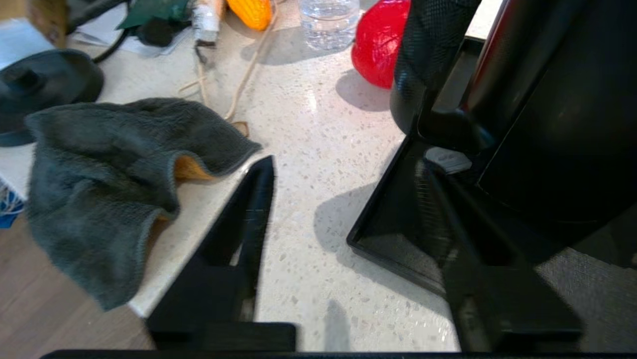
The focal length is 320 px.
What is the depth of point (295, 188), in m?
0.26
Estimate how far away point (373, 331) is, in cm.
19.6
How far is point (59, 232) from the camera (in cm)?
23.4
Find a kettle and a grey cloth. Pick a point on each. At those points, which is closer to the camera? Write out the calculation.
Kettle: at (548, 109), depth ≈ 16.4 cm
Grey cloth: at (109, 165), depth ≈ 25.3 cm
Comparison: 16.4 < 25.3
Answer: kettle
